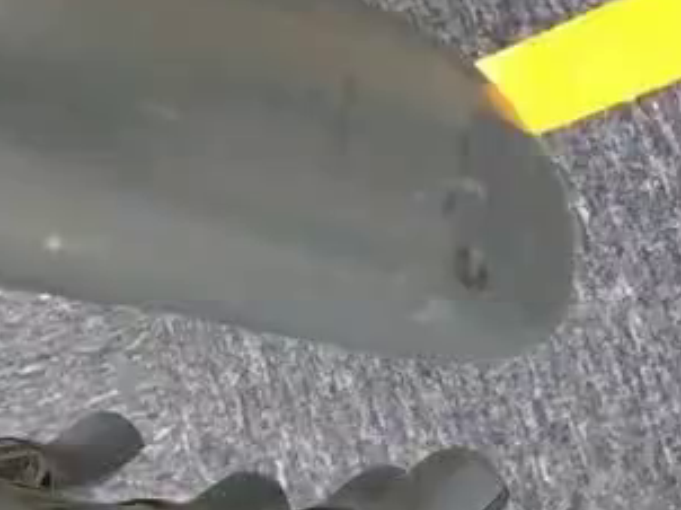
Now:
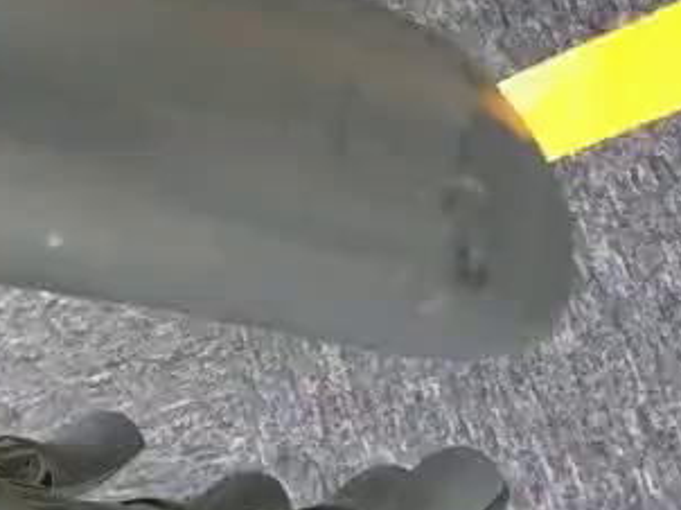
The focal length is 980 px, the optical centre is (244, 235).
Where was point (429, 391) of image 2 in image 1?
[343, 383]
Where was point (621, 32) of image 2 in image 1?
[522, 45]
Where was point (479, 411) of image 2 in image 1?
[389, 403]
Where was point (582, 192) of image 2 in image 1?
hidden
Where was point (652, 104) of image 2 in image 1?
[551, 115]
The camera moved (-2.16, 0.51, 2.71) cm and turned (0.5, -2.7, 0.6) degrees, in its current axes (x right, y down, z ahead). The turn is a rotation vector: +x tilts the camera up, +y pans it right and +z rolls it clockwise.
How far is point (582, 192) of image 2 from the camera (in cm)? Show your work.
Match in image 1: hidden, so can't triangulate
Estimated depth ≈ 59.0 cm
